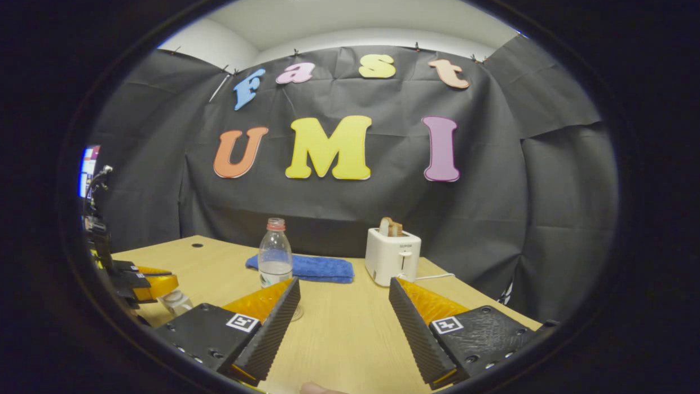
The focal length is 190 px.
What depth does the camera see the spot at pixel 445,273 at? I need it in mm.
521 millimeters

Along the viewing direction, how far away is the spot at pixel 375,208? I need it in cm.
68.7 centimeters

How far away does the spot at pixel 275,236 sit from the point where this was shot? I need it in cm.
27.7 centimeters

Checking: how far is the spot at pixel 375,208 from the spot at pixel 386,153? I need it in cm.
24.9 centimeters

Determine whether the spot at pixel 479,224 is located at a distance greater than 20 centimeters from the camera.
yes

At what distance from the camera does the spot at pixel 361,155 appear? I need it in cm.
70.7 centimeters

